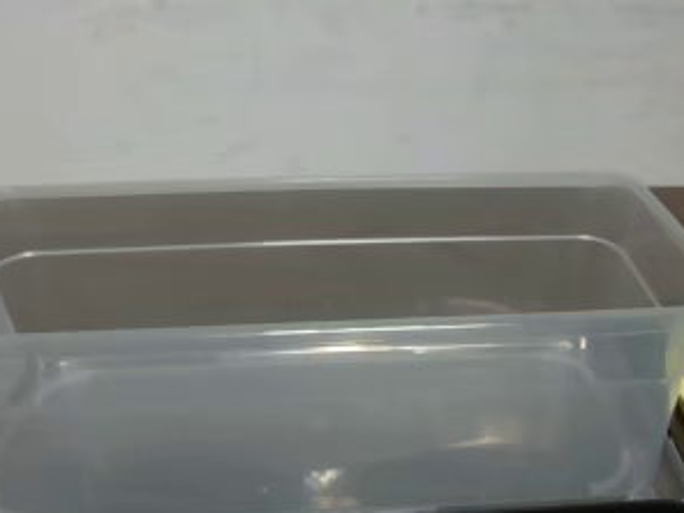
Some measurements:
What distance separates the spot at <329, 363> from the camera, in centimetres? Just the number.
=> 25.9
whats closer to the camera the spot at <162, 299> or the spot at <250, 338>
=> spot at <250, 338>
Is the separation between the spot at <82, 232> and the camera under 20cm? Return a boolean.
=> false
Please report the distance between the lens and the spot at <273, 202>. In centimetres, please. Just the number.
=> 37.7
